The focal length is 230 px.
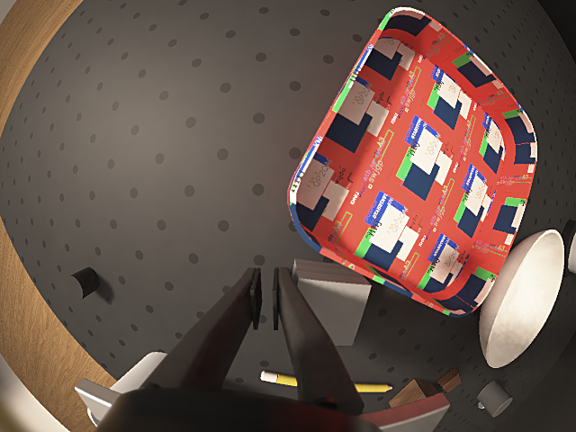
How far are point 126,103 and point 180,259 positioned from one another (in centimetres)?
13.1

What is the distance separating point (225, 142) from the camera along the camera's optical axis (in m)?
0.15

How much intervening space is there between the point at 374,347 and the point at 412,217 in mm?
117

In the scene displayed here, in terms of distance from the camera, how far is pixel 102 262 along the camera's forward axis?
156 millimetres

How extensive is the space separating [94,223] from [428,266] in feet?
0.92

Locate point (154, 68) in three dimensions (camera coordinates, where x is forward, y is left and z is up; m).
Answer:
(0.137, 0.104, 0.115)

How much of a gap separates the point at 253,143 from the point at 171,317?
0.495 feet

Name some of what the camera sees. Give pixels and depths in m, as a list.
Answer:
- block (333,296): 0.127 m
- cylinder (484,392): 0.193 m
- bowl (521,297): 0.169 m
- cap (83,283): 0.137 m
- tray (418,167): 0.151 m
- pen (292,381): 0.167 m

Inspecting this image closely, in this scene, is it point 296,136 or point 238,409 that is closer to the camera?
point 238,409

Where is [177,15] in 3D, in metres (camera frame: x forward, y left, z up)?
(0.130, 0.092, 0.168)

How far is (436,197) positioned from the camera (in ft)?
0.51

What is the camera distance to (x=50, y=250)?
0.502 ft

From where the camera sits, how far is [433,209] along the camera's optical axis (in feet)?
0.51

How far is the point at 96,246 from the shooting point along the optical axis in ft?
0.51

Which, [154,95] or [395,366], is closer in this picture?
[154,95]

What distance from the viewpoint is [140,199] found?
151mm

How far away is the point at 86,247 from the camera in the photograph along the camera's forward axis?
0.505ft
